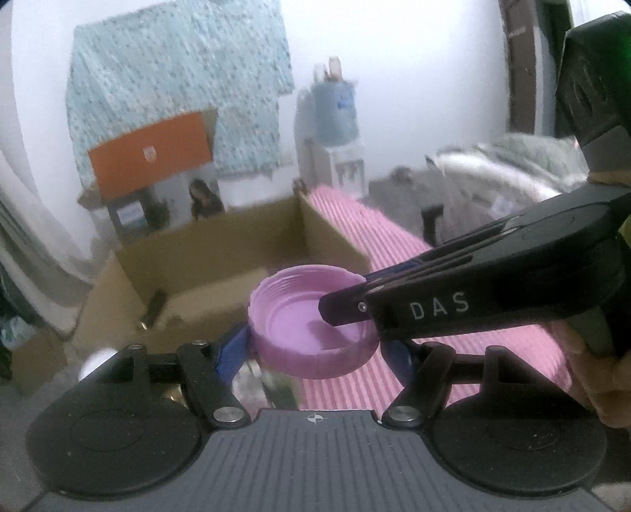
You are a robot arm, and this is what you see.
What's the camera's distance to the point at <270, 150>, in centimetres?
Close to 166.9 cm.
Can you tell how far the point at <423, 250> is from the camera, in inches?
17.6 in.
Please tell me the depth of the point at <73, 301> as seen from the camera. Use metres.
The camera is 0.989 m from the point at <73, 301>.
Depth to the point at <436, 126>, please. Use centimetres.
Roughly 201.7 cm from the viewpoint.
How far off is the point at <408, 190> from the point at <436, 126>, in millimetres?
roughly 704 mm
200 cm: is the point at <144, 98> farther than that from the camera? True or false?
False
